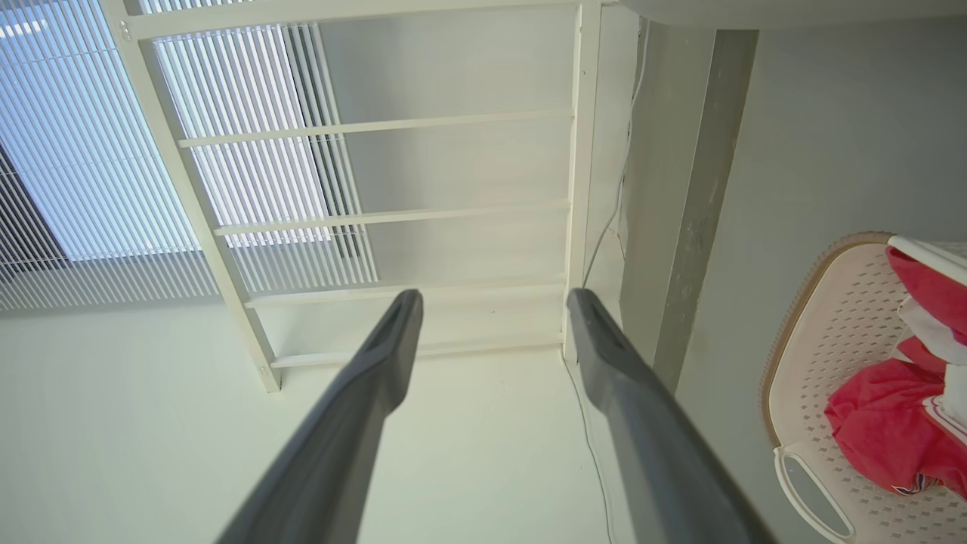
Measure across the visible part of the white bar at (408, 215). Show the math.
Physical size ~ 85.7 cm
Edge pixels: (214, 231), (569, 203)
Size in the image = sqrt((569 - 214)**2 + (231 - 203)**2) = 356 px
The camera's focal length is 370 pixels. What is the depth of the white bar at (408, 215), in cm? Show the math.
Depth = focal length * physical size / size in the image = 370 * 85.7 / 356 = 89.1 cm
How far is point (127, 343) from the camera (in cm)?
117.6
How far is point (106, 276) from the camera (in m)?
1.18
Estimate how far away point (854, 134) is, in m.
0.43
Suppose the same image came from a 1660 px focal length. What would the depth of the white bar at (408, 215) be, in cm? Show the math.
Depth = focal length * physical size / size in the image = 1660 * 85.7 / 356 = 399.6 cm
